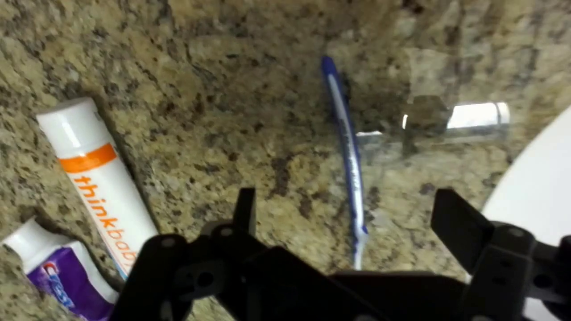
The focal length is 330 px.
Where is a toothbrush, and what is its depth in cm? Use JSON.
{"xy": [348, 137], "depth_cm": 19.2}
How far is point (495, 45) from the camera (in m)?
0.170
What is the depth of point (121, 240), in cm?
24.6
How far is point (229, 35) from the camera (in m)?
0.192
